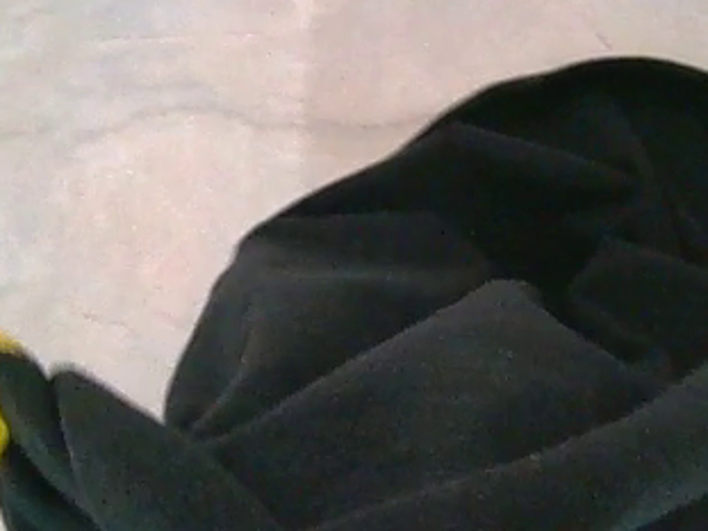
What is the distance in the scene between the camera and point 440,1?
0.442 m

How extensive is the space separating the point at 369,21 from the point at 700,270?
0.718ft

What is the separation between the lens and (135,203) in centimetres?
46.1

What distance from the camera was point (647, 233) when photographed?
33.4cm

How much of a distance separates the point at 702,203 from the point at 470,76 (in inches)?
4.99

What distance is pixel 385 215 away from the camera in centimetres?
36.4

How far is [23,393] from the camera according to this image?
7.14 inches

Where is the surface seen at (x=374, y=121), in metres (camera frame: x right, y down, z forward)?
(0.010, -0.067, 0.430)

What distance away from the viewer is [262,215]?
43.1cm

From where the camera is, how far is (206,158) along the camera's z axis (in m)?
0.456

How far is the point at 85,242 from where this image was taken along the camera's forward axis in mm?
463

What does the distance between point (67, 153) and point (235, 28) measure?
0.367 ft

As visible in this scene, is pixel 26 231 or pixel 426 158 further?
pixel 26 231

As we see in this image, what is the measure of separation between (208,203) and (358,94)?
0.090 metres

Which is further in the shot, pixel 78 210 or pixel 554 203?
pixel 78 210

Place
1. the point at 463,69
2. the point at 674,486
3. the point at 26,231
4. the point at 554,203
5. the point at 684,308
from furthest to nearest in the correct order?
1. the point at 26,231
2. the point at 463,69
3. the point at 554,203
4. the point at 684,308
5. the point at 674,486

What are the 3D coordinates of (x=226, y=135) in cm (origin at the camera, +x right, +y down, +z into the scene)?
(-6.3, -6.4, 45.7)
